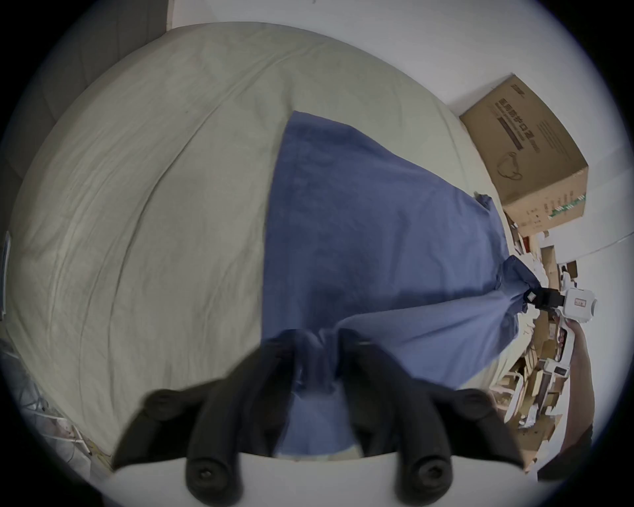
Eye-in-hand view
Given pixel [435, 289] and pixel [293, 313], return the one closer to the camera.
pixel [293, 313]
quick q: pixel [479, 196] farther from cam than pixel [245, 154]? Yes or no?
yes
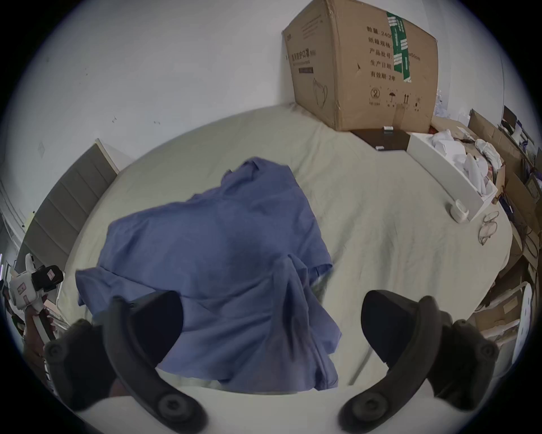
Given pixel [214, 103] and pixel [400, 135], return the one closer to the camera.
pixel [400, 135]
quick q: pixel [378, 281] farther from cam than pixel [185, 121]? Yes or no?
no
